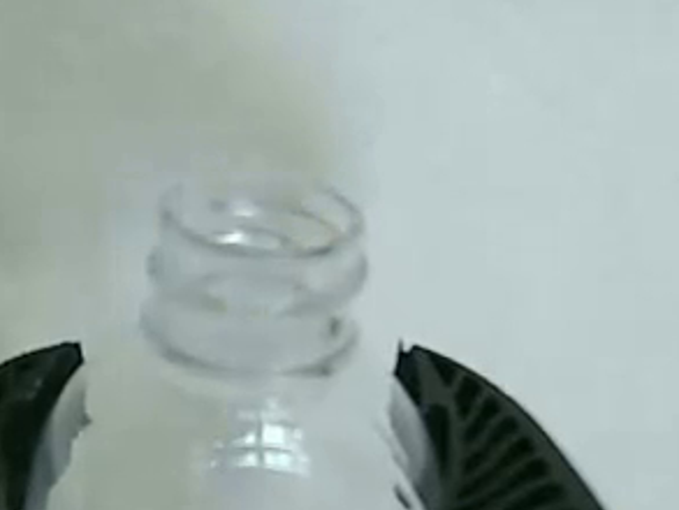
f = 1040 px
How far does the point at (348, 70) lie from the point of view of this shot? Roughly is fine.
About 13 centimeters.
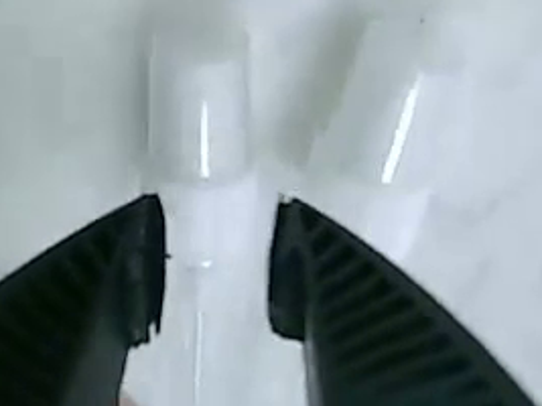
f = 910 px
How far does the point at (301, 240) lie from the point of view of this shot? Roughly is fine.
About 12 centimeters.
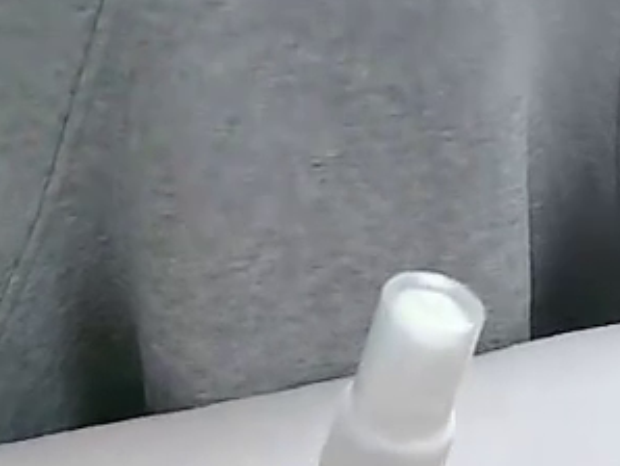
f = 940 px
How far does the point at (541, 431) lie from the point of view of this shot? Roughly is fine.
About 34 centimeters.
